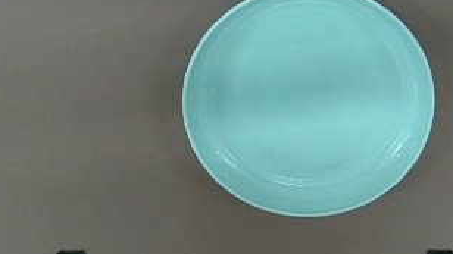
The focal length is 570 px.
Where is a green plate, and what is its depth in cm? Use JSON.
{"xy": [308, 96], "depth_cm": 46.7}
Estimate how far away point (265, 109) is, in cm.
47.0
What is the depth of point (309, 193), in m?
0.48
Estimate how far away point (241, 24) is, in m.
0.44
